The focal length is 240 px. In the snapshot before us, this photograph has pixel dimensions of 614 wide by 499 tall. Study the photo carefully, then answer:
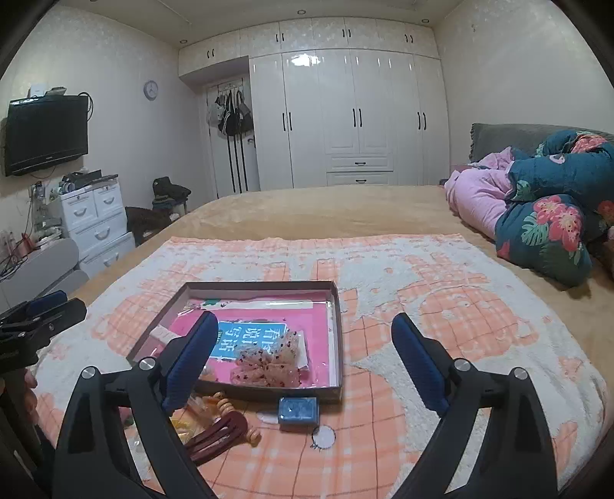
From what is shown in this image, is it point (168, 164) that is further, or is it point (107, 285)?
point (168, 164)

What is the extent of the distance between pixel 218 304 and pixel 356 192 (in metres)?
1.213

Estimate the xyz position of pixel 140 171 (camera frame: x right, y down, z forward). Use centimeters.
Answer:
(-166.4, -82.0, 186.3)

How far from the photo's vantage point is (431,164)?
7.965 feet

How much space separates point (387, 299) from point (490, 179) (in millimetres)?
686

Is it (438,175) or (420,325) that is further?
(438,175)

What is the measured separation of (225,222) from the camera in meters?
1.001

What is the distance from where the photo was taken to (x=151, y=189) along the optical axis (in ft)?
6.779

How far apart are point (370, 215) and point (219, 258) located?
62.6cm

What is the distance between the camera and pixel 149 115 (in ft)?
5.944

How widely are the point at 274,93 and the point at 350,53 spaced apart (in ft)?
3.411

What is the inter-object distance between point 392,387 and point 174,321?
1.252ft

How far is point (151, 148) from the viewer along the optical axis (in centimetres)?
196.3

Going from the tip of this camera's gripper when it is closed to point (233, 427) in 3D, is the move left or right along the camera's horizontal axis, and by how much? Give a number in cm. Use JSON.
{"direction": "left", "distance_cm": 7.5}

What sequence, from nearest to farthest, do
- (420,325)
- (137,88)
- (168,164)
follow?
(420,325), (137,88), (168,164)

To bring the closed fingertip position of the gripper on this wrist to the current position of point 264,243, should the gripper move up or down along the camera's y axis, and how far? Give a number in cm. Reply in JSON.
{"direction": "up", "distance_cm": 6.4}

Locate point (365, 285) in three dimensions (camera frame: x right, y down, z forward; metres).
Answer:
(0.121, 0.065, 0.454)

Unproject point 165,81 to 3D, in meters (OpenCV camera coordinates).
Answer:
(-1.688, -2.071, 1.911)

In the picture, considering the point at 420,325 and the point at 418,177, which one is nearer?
the point at 420,325

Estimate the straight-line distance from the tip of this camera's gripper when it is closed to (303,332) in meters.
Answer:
0.243

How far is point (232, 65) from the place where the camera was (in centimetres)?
221.4

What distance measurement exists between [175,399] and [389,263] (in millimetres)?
523

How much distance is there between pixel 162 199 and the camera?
6.831 feet

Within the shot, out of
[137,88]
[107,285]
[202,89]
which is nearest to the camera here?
[107,285]

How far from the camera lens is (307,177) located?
2.647 meters

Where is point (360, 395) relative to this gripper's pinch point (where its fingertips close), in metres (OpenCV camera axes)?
(0.066, 0.135, 0.110)

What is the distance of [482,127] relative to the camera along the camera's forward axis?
1.407 meters
